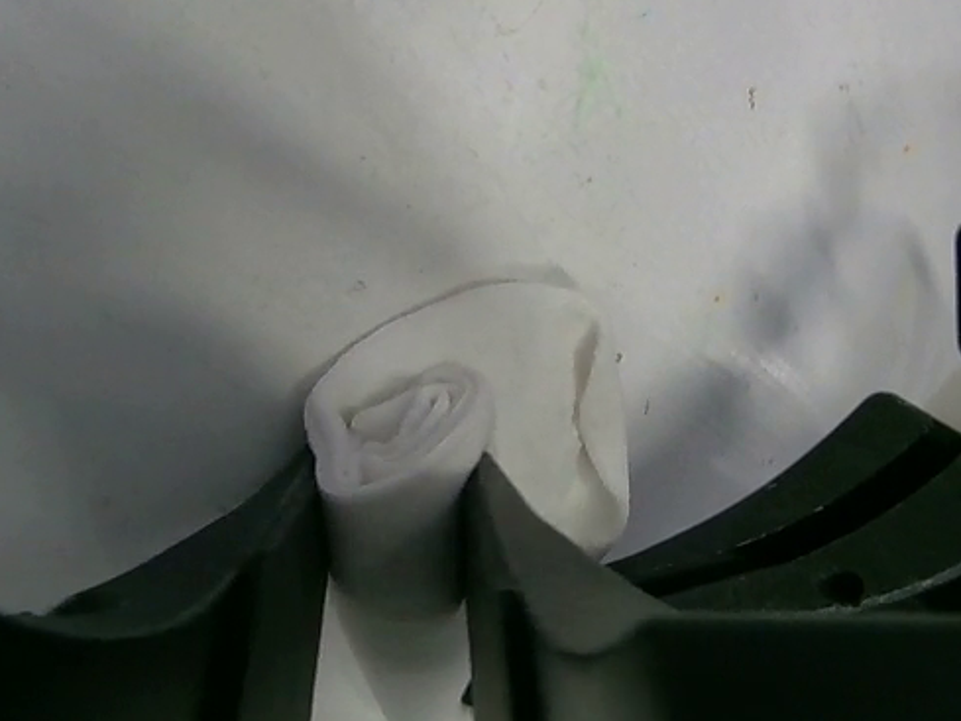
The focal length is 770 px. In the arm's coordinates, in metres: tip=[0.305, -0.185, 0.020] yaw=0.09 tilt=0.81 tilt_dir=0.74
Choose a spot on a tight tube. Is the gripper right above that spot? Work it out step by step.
Tight tube: at (399, 454)
Where the gripper would land: (360, 439)
Offset right in the image: about -0.009 m (measured in the arm's xy plane; from this camera angle, the point appears right of the landing spot)
Offset up in the image: about 0.012 m
Image right, in the arm's axes = (cos(yaw), sin(yaw)) = (cos(0.09), sin(0.09)) = (0.996, 0.090)
Image up, in the arm's axes = (-sin(yaw), cos(yaw)) = (-0.090, 0.996)
Move = offset right * image right + offset up * image up = -0.009 * (0.996, 0.090) + 0.012 * (-0.090, 0.996) = (-0.010, 0.011) m
New position = tip + move = (0.305, -0.185) + (-0.010, 0.011) = (0.295, -0.174) m
Length of the move = sqrt((-0.010)^2 + 0.011^2) = 0.015 m
Lined up (within 0.02 m)? 0.015 < 0.02, so yes
